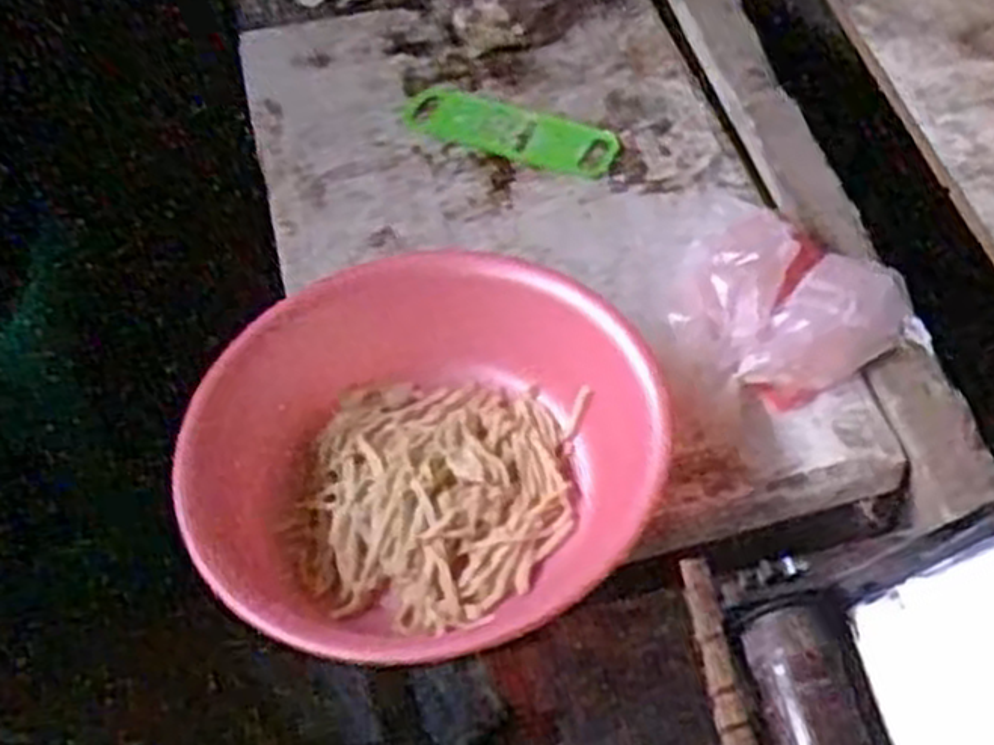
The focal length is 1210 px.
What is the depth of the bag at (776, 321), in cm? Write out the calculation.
Opposite edges: (690, 248), (895, 346)
Actual span ≈ 23.3 cm
Apparent span = sqrt((895 - 690)^2 + (346 - 248)^2) = 227 px
Depth = focal length * actual span / apparent span = 1210 * 23.3 / 227 = 124.2 cm
